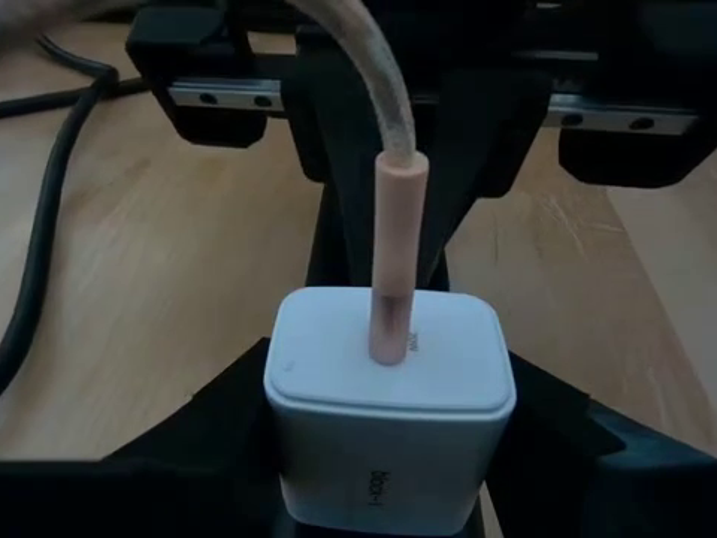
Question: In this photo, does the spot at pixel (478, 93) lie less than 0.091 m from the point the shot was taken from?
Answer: no

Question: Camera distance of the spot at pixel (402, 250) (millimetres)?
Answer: The depth is 74 mm.

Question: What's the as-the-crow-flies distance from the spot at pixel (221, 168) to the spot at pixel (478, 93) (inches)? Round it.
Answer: About 8 in.

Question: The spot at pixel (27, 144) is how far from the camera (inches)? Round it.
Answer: Roughly 12 in from the viewpoint.

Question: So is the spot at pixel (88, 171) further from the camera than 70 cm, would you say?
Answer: no

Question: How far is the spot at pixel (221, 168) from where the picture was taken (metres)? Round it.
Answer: It's 0.29 m away.

